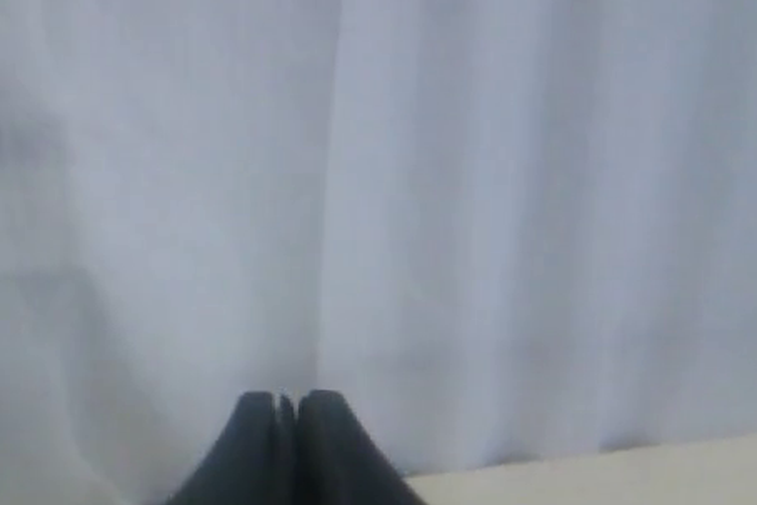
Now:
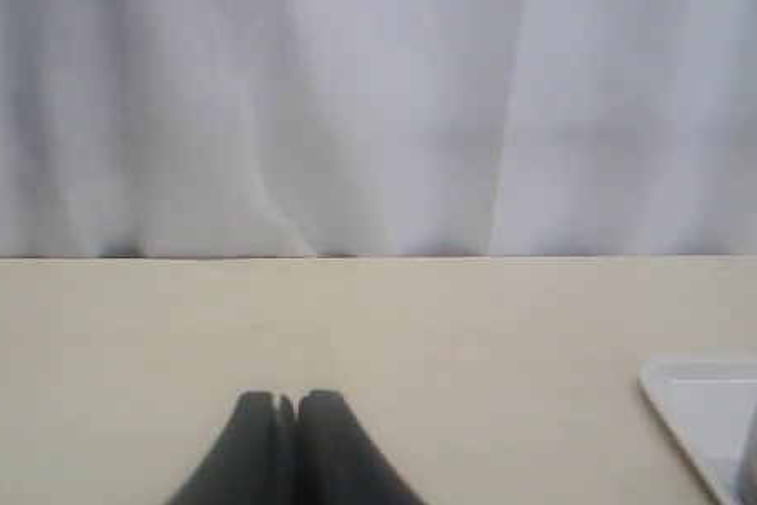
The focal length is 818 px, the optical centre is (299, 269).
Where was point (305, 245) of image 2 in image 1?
[125, 501]
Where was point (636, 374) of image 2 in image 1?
out of view
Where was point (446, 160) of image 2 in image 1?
hidden
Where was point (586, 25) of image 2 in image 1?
[375, 272]
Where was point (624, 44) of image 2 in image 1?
[411, 285]
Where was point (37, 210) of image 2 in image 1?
out of view
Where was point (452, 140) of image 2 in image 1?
[265, 383]
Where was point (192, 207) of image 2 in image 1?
[1, 478]
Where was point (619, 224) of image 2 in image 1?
[429, 439]
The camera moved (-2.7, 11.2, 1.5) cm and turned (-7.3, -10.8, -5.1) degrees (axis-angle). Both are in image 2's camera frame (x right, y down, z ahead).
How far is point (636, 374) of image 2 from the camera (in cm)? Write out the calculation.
In image 1: out of view, so can't triangulate
Estimated depth: about 52.9 cm
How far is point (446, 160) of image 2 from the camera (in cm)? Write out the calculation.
In image 1: hidden, so can't triangulate
Estimated depth: about 65.6 cm
